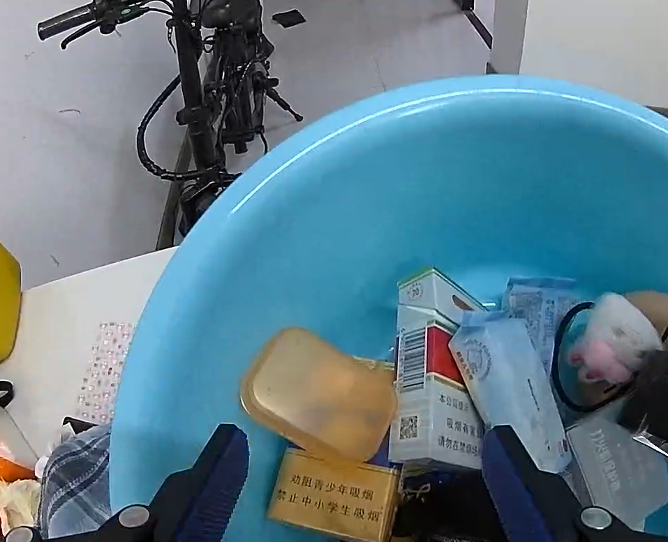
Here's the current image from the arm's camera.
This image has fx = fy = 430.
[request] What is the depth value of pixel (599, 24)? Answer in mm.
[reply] 1065 mm
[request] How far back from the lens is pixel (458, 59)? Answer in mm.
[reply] 1718 mm
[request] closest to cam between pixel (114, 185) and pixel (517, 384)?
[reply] Pixel (517, 384)
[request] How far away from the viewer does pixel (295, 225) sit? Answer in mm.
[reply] 162 mm
